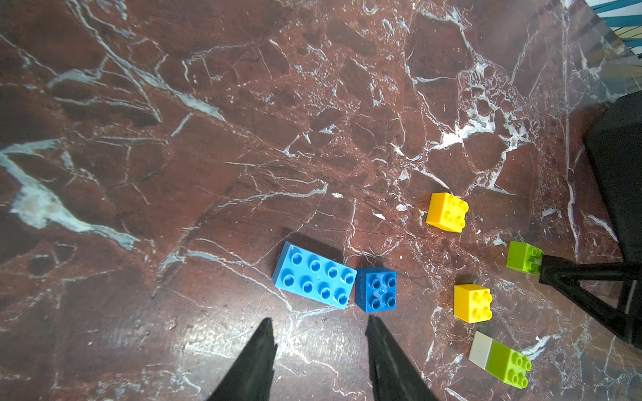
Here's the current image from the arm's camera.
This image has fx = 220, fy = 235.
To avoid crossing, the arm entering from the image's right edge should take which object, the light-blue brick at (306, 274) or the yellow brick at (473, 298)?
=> the yellow brick
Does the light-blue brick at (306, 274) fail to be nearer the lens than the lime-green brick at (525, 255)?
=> no
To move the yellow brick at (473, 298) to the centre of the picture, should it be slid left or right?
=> left
